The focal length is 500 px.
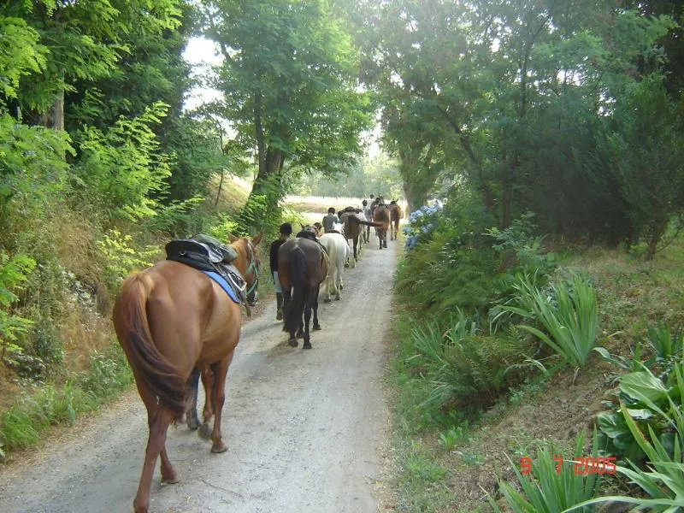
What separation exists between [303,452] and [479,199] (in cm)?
643

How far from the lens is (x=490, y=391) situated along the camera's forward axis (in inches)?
215

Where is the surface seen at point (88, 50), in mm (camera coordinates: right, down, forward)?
(-4023, -3263, 7938)

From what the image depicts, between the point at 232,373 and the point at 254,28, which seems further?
the point at 254,28

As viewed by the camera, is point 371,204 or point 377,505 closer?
point 377,505

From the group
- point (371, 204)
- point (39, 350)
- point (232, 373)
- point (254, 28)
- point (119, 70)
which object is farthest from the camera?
point (371, 204)

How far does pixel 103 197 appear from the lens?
9.45 metres

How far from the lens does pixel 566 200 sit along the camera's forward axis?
771 centimetres

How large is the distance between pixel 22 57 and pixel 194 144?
846cm

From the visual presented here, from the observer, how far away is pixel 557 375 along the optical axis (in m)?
4.86

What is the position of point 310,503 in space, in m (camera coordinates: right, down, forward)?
(-0.27, 2.12, 4.30)

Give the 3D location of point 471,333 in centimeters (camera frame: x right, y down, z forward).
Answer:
(172, 102, 664)

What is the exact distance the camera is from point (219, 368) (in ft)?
17.5

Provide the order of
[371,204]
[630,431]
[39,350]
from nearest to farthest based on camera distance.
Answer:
[630,431]
[39,350]
[371,204]

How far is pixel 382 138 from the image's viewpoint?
16.2 meters

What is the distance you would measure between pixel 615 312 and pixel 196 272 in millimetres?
4197

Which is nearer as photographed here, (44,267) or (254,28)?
(44,267)

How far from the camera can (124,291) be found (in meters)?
4.04

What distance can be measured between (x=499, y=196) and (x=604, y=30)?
125 inches

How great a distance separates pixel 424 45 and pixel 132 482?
30.4 ft

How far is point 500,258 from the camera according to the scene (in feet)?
27.8

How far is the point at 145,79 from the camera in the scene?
11711 millimetres

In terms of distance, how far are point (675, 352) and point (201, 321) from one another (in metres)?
3.93
